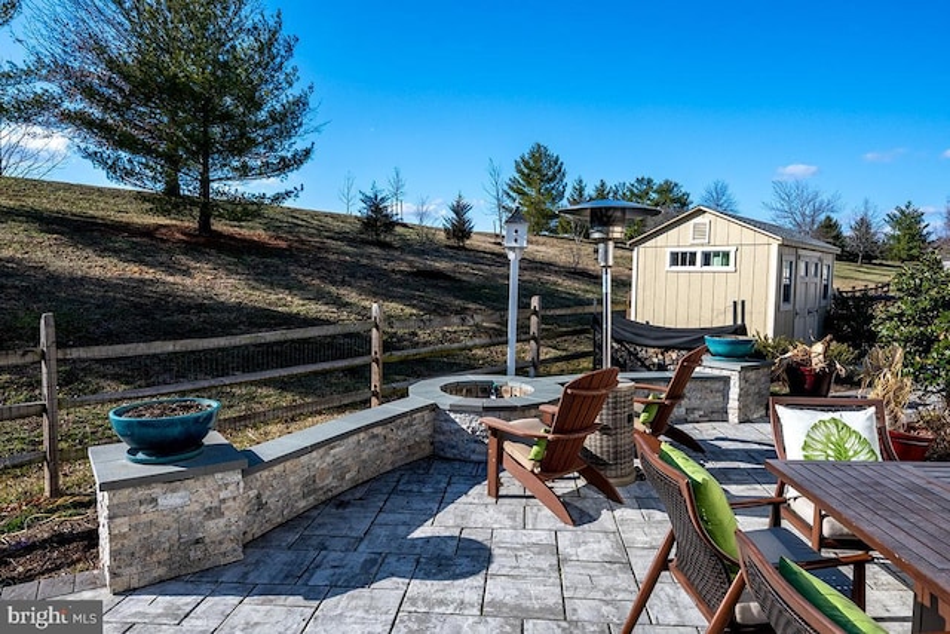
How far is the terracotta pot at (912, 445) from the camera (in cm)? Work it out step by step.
Edge pixels: (888, 433), (935, 439)
Actual size ≈ 33.7 cm
Size in the image = √((935 - 888)² + (439 - 433)²) = 47 px
Focal length ≈ 560 px
Depth = focal length × actual size / size in the image = 560 × 33.7 / 47 = 401.5 cm
